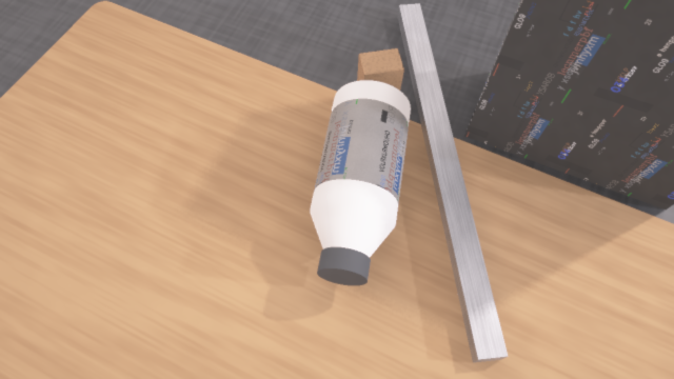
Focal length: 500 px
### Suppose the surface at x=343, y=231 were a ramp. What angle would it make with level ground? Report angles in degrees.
31

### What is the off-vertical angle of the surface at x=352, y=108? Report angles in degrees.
65

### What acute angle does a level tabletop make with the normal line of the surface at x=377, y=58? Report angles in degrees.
90

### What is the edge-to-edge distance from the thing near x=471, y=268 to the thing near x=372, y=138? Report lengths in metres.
0.015

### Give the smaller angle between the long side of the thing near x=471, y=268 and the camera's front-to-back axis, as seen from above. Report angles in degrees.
7

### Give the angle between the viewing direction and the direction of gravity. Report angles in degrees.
27

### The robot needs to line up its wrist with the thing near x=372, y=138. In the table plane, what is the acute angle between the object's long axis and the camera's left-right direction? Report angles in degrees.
80

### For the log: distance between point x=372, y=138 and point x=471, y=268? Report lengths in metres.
0.101

